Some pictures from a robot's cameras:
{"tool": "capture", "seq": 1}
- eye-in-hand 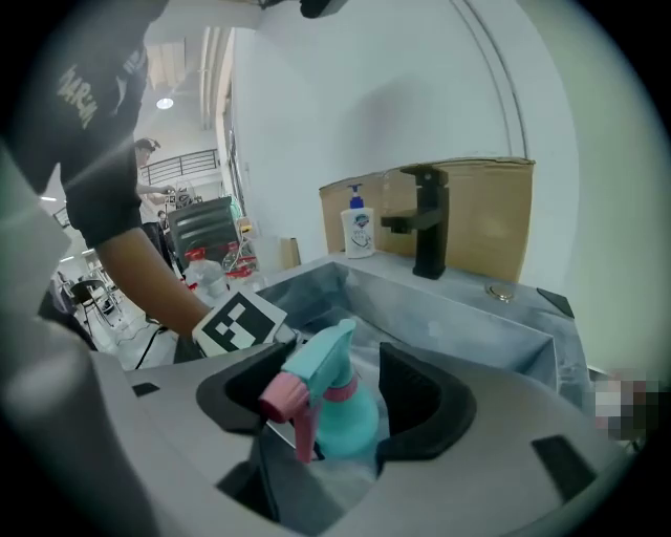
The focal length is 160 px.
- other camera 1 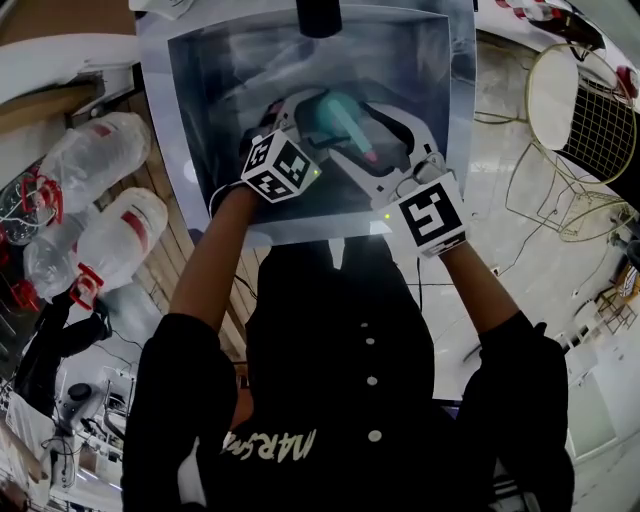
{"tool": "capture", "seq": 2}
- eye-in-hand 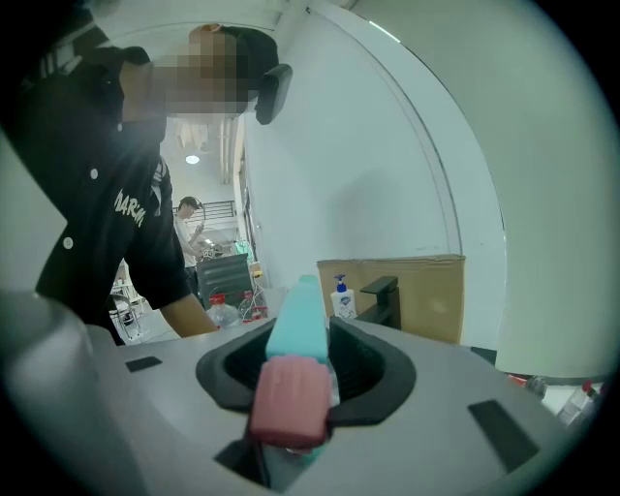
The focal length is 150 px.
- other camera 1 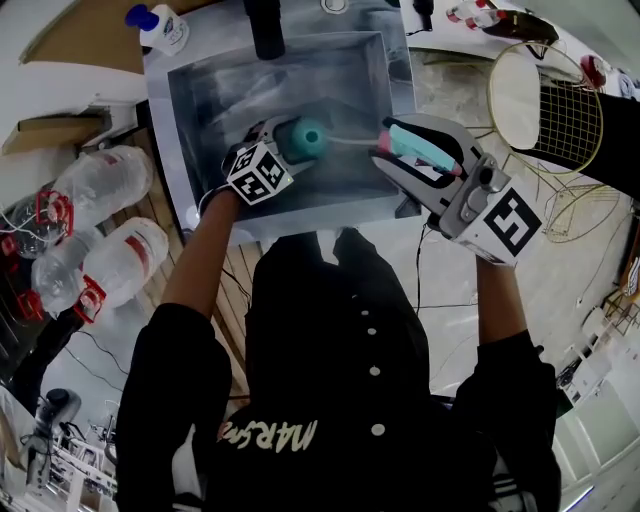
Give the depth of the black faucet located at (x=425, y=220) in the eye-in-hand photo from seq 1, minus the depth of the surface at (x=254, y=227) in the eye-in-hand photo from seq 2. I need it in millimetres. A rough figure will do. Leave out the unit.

-2061

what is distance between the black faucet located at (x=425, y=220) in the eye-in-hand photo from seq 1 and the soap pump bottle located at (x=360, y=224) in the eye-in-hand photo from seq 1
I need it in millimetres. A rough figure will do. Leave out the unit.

190

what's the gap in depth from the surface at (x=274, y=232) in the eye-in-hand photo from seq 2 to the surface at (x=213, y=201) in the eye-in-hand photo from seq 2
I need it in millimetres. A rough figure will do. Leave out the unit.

3487

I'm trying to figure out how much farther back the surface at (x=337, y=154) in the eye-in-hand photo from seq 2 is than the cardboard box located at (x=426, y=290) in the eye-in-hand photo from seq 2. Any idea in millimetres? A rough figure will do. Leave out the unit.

225

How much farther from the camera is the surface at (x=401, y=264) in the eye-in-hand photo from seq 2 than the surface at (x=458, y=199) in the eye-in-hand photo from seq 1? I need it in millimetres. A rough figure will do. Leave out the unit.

115

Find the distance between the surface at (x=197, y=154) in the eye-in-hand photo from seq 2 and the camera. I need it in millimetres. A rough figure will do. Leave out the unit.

3933

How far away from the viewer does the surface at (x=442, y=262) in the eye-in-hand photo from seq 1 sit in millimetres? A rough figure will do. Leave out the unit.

241

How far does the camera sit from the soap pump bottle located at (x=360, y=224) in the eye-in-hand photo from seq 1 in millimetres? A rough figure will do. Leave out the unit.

350

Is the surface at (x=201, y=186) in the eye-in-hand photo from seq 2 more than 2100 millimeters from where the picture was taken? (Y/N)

Y

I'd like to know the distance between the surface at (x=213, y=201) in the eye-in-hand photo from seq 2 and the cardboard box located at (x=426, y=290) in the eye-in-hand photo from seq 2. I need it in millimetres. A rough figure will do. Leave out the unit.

6230

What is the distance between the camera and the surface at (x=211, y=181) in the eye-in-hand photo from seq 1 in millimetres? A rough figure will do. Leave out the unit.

4061

